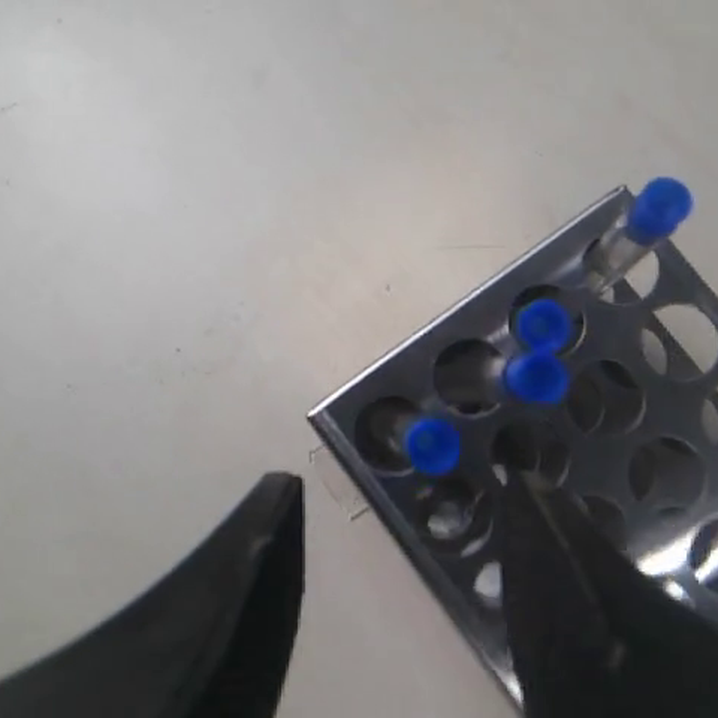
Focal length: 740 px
Sighting down the gripper, is the blue cap at pixel (666, 202) within 4.5 cm of that line?
no
Forward distance along the gripper's axis, fingertips to the blue cap at pixel (666, 202) in cm?
6.1 cm
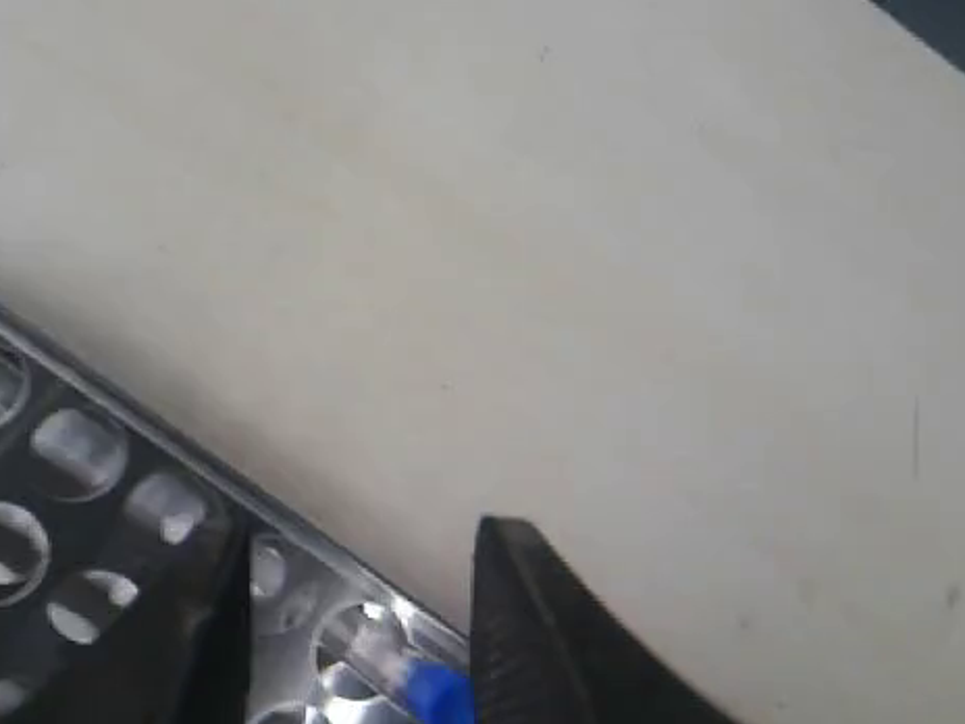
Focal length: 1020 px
Forward distance along the gripper's axis, fingertips to the blue cap at pixel (437, 693) in cm?
5.6 cm
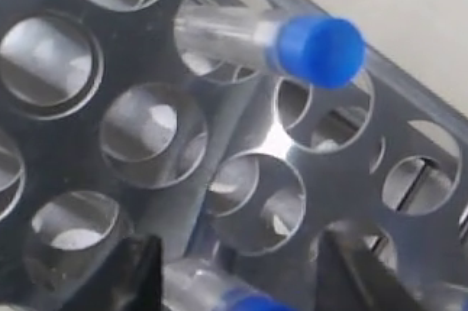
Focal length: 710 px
Forward distance along the gripper's axis, fingertips to the blue cap at pixel (316, 49) in cm?
0.7 cm
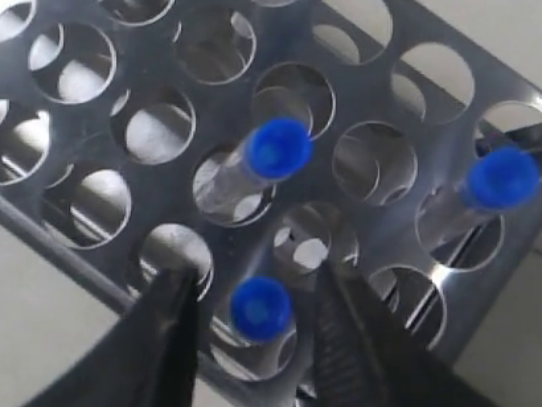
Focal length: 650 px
Forward distance along the gripper's axis, fingertips to the blue cap at pixel (259, 304) in cm?
2.6 cm
